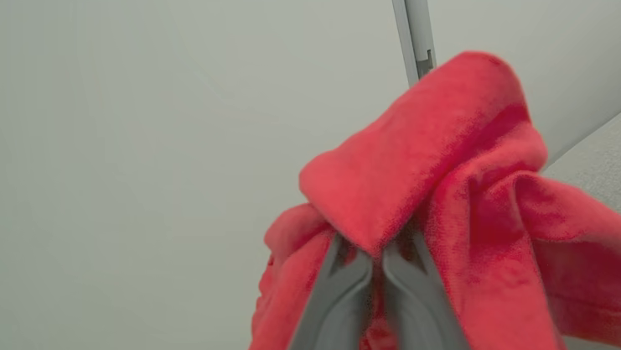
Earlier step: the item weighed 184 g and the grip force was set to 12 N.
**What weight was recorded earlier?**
184 g

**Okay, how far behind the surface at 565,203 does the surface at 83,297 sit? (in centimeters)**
44.1

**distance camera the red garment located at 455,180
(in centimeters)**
9.2

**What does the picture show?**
A gripper holds a bunched-up red cloth in front of a plain pale surface, with a narrow grey strip at the top.

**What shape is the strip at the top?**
Long, narrow and straight

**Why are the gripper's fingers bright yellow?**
The gripper's fingers are grey, not yellow.

